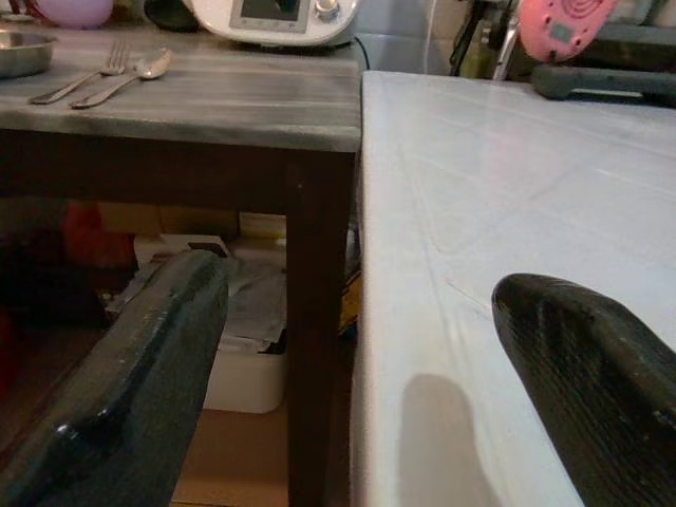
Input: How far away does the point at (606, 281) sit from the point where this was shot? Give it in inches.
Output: 7.4 in or so.
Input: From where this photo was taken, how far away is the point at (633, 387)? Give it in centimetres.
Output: I'd estimate 6.2 cm.
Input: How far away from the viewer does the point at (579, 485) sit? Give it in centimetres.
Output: Maybe 7.3 cm.
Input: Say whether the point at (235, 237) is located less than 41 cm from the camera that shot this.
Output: no
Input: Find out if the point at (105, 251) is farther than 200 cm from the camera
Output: no
